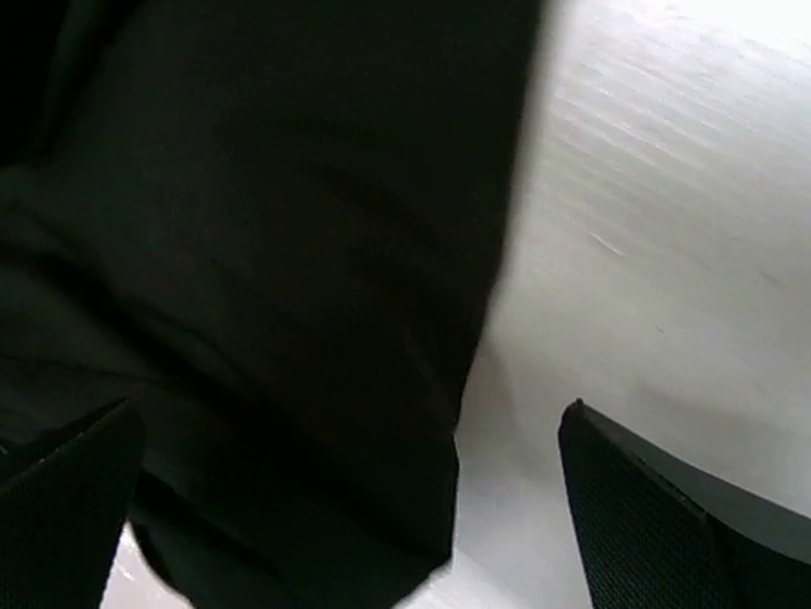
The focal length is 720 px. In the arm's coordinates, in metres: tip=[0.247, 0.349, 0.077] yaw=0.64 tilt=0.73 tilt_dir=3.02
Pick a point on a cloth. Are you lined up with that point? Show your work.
Cloth: pixel (236, 252)
Where the gripper would land if lowered vertically: (447, 345)
Offset right in the picture ≈ -0.057 m
Offset up in the picture ≈ 0.019 m
Picture right, in the arm's axes = (cos(yaw), sin(yaw)) = (cos(0.64), sin(0.64)) = (0.802, 0.597)
Picture up, in the arm's axes = (-sin(yaw), cos(yaw)) = (-0.597, 0.802)
Move = offset right × picture right + offset up × picture up = -0.057 × (0.802, 0.597) + 0.019 × (-0.597, 0.802) = (-0.057, -0.019) m
Target = tip + move = (0.247, 0.349) + (-0.057, -0.019) = (0.190, 0.330) m
Distance to move = √((-0.057)² + (-0.019)²) = 0.060 m
Lined up (within 0.02 m)? 0.060 ≥ 0.02, so no
